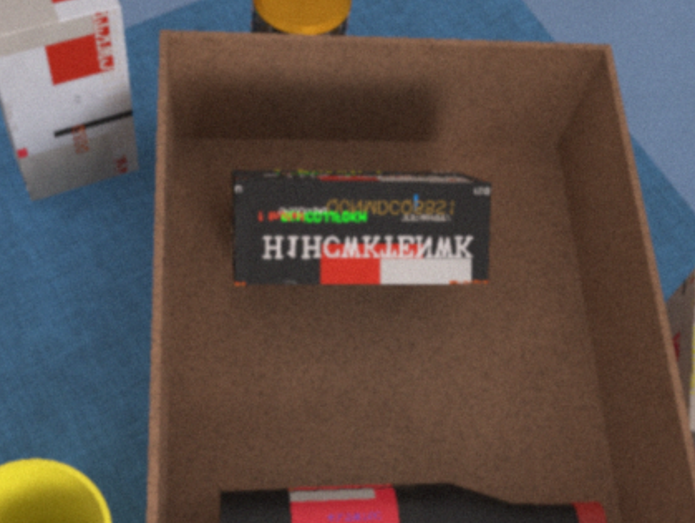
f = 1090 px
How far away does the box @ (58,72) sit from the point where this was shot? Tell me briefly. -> About 65.9 centimetres from the camera.
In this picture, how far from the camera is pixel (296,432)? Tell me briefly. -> It's 71.0 centimetres away.
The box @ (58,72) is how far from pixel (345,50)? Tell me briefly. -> Around 18.3 centimetres, point to point.
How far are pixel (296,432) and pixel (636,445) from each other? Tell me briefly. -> My estimate is 21.6 centimetres.
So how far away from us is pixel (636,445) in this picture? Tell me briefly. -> 68.1 centimetres.
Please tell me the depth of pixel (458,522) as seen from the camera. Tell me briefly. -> Looks like 63.4 centimetres.
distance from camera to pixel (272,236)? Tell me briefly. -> Estimated at 66.6 centimetres.
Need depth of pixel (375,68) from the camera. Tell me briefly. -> It's about 73.8 centimetres away.
